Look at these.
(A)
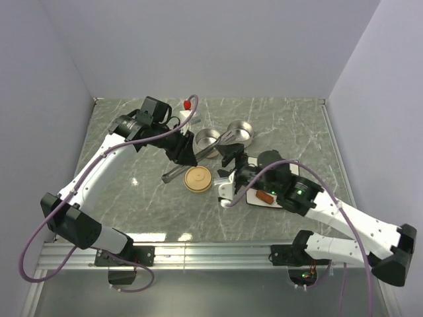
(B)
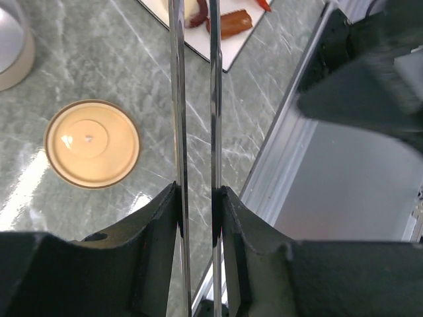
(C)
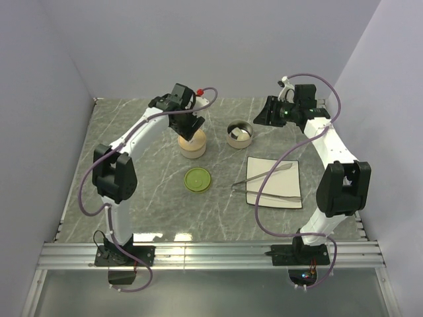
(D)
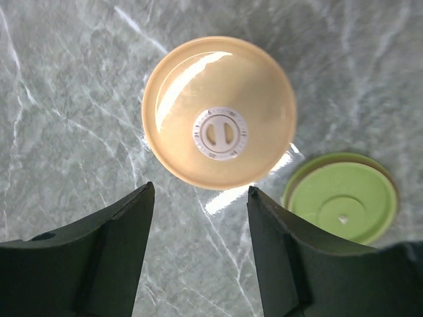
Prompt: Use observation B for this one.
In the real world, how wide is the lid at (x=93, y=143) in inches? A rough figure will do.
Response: Probably around 4 inches.

